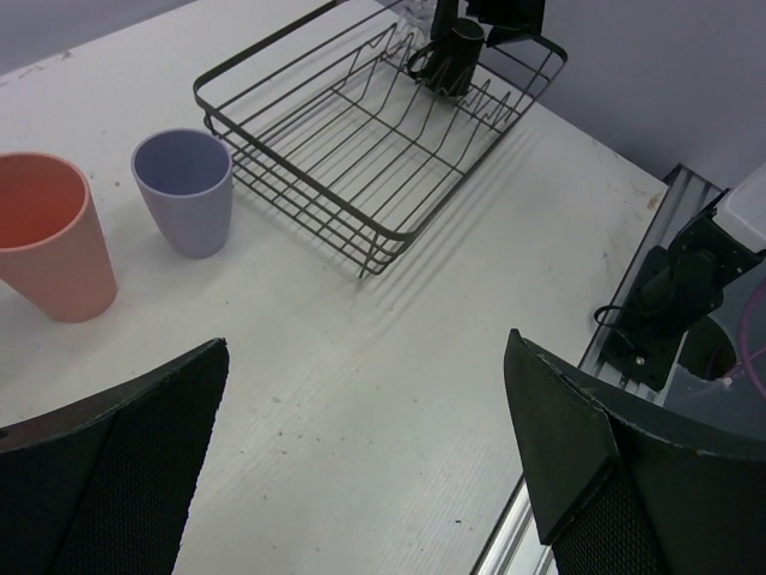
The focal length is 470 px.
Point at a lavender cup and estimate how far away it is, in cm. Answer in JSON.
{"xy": [182, 167], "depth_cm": 42.1}
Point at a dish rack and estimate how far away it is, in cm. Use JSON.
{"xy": [344, 143], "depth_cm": 57.3}
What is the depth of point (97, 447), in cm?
8.4
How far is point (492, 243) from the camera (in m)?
0.55
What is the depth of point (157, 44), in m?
0.59
